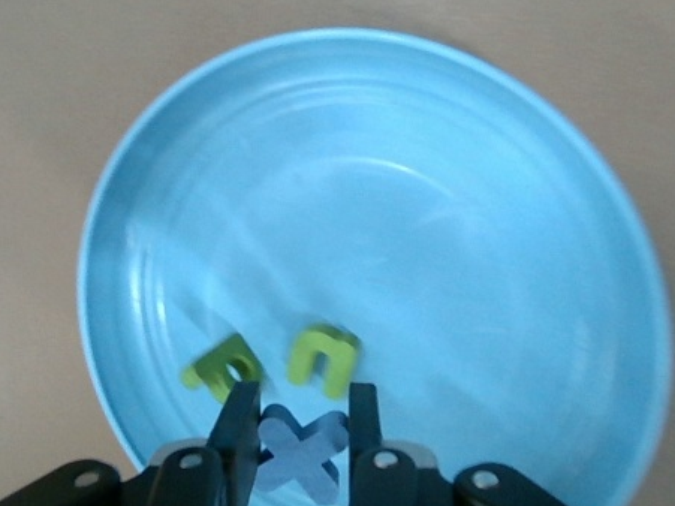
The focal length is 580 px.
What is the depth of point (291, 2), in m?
0.20
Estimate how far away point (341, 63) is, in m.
0.18
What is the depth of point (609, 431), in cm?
17.7
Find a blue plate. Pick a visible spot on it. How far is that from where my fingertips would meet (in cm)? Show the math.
Where the fingertips would meet: pixel (302, 438), depth ≈ 16.4 cm
Blue plate: pixel (454, 228), depth ≈ 19.4 cm
Forward = object depth − fingertip depth = 19.4 − 16.4 = 3.0 cm
Right of the fingertips ≈ 4.9 cm
Down from the fingertips ≈ -5.9 cm
Straight-line distance = √(forward² + right² + down²) = √(3.0² + 4.9² + (-5.9)²) = 8.2 cm
